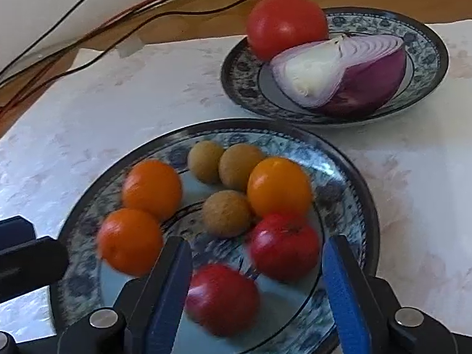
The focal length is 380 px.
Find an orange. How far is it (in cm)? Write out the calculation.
Position in the image: (277, 183)
Endpoints: (247, 186), (310, 185)
Apparent size = sqrt((310 - 247)^2 + (186 - 185)^2) = 63 px
True size ≈ 3.0 cm
Depth = focal length * true size / apparent size = 380 * 3.0 / 63 = 18.1 cm
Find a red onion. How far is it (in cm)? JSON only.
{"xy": [349, 74], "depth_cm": 19.4}
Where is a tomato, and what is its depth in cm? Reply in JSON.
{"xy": [284, 22], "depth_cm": 27.5}
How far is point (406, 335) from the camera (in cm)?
7.0
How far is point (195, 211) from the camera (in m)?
0.212
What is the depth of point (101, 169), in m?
0.266
